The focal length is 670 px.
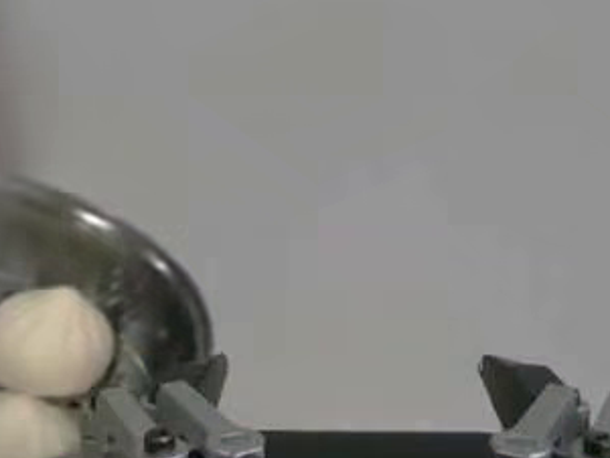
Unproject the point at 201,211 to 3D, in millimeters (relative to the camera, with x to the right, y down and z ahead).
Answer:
(-107, -18, 703)

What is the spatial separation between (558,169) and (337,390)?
0.258 meters

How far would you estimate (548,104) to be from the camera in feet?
1.425

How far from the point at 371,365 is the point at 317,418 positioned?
0.080 meters

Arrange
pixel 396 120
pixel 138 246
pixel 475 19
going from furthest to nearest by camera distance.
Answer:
1. pixel 396 120
2. pixel 475 19
3. pixel 138 246

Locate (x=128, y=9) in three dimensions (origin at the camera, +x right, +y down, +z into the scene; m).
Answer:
(-0.212, -0.265, 0.809)

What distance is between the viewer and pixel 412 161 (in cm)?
51.3

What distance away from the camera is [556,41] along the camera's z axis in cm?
43.1

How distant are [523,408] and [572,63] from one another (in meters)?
0.305

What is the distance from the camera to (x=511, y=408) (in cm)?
19.2

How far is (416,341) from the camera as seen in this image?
0.506 meters

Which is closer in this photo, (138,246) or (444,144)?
(138,246)

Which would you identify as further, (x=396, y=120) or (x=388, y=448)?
(x=396, y=120)

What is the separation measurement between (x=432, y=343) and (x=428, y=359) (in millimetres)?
13

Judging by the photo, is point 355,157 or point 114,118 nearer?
point 355,157

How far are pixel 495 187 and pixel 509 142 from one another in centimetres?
3.2

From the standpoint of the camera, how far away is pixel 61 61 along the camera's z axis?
927 millimetres

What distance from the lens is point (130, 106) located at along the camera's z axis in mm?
801

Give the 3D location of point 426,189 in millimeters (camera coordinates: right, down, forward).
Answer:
(92, -30, 503)

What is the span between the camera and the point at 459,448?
164mm

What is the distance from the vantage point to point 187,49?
2.376 feet

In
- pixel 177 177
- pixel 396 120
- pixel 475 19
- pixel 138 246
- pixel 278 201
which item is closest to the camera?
pixel 138 246

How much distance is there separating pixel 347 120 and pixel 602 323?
0.259 m
